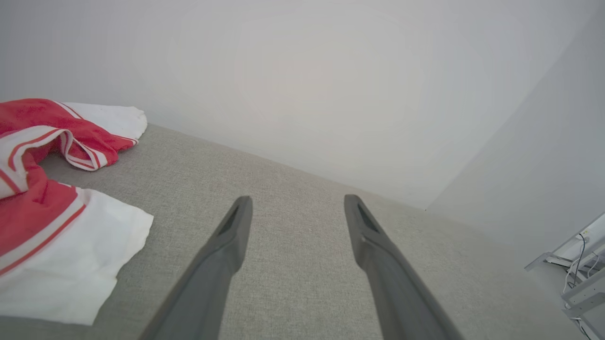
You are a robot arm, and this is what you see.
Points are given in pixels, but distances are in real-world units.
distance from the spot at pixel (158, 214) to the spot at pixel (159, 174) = 0.070 meters
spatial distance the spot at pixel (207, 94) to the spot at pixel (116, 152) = 0.279 meters
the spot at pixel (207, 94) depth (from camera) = 0.517 meters
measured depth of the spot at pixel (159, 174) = 0.289 meters
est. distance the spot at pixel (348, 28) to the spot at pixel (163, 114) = 0.448 meters
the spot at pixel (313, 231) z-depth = 0.298 meters
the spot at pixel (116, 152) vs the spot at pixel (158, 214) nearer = The spot at pixel (158, 214)
